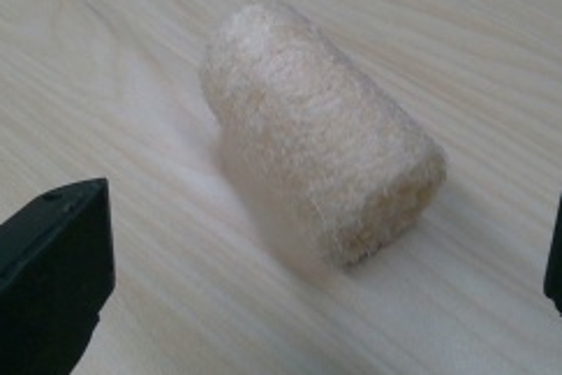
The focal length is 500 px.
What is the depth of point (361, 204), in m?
0.134
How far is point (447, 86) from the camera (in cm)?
21.3
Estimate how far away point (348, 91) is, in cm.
14.9
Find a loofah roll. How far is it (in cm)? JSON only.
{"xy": [324, 140], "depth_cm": 14.2}
